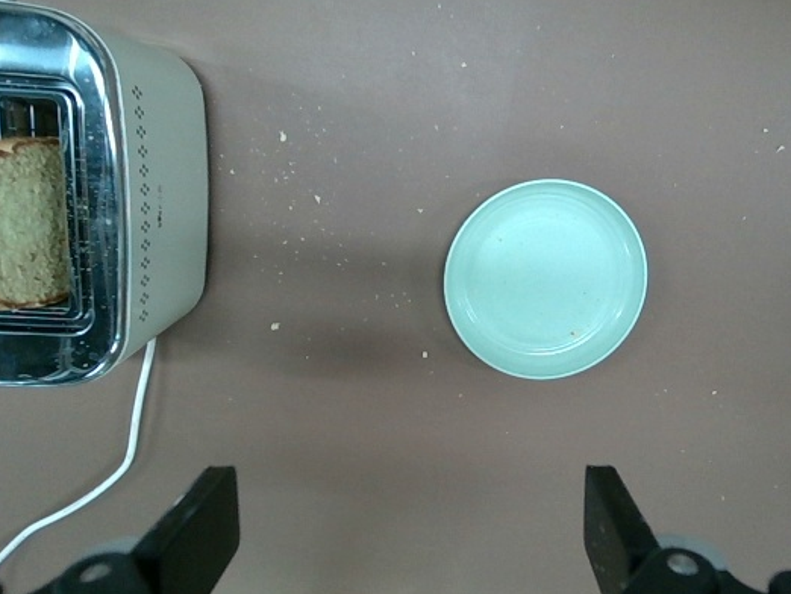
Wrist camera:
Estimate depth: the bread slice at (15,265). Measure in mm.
357 mm
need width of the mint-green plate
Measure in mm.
198 mm
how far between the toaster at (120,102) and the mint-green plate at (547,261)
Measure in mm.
383 mm
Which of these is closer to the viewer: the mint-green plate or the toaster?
the toaster
